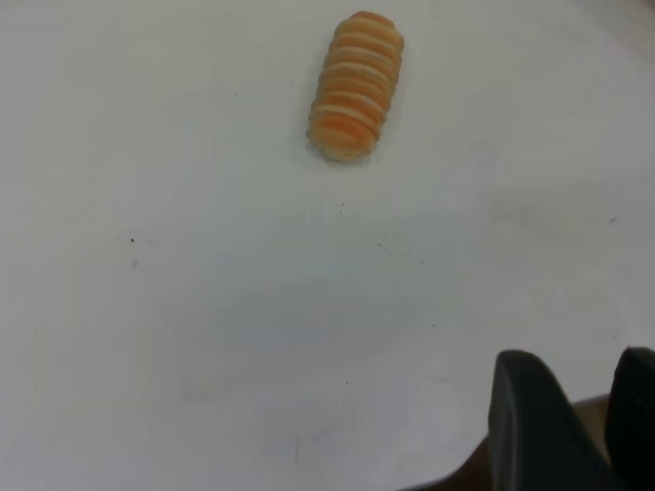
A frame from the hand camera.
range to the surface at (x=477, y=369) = 431 mm
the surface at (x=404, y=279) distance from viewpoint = 465 mm
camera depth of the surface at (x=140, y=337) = 451 mm
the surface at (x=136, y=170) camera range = 518 mm
